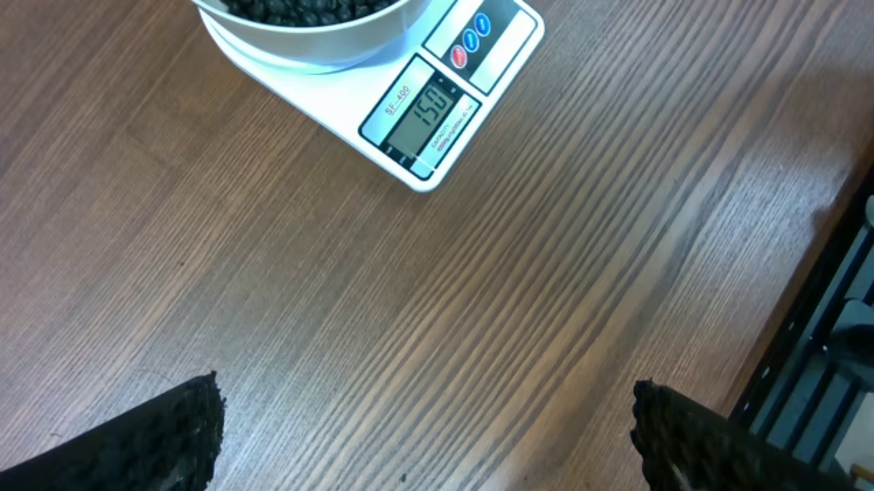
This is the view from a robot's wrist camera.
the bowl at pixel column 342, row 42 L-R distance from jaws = 46mm to the left
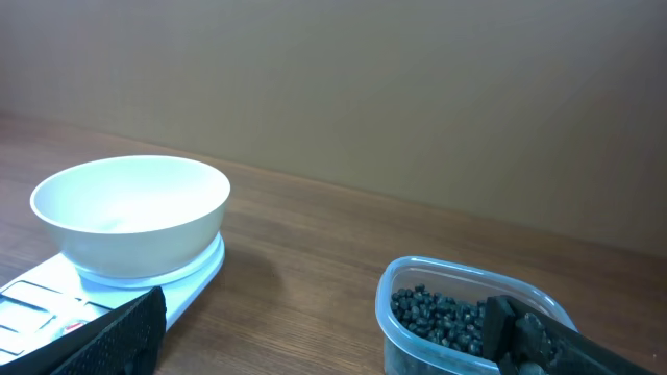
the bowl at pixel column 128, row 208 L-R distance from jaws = 233mm to the left
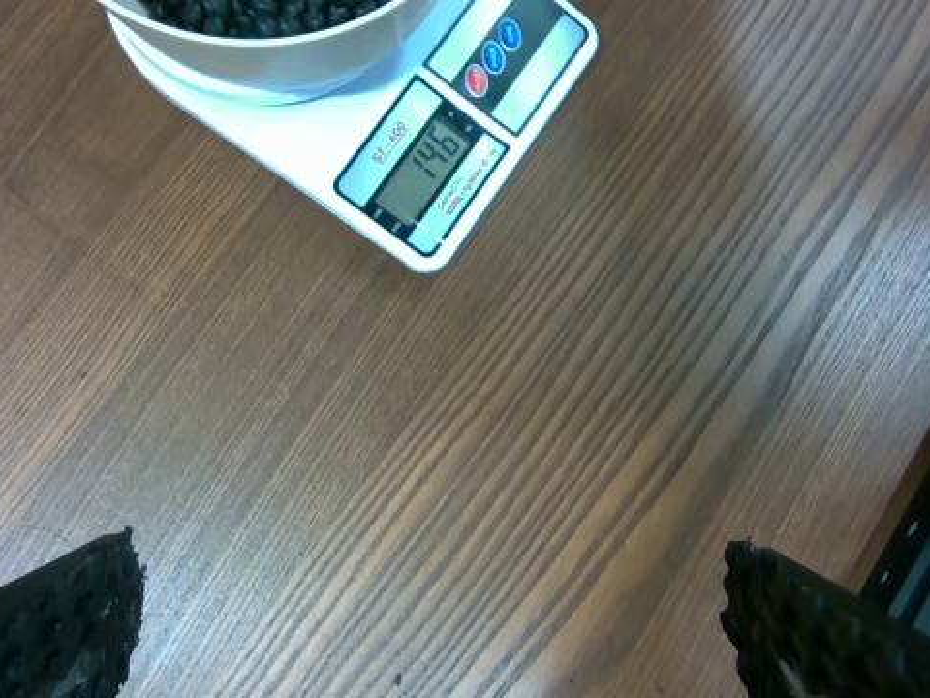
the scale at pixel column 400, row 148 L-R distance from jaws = 22mm to the left
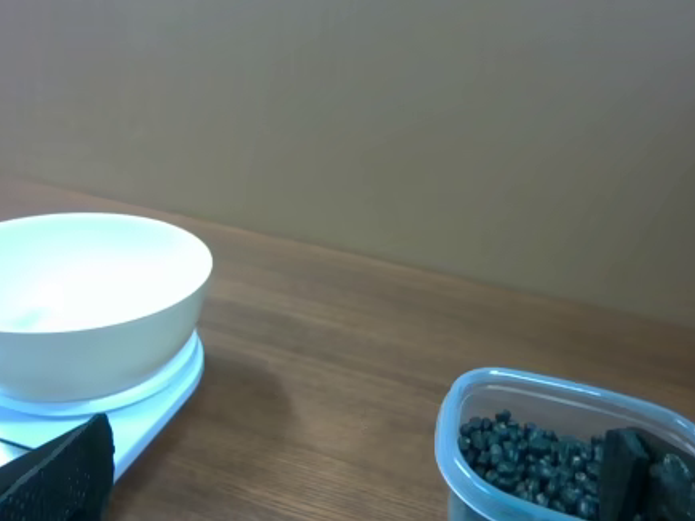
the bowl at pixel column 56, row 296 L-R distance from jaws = 233mm to the left
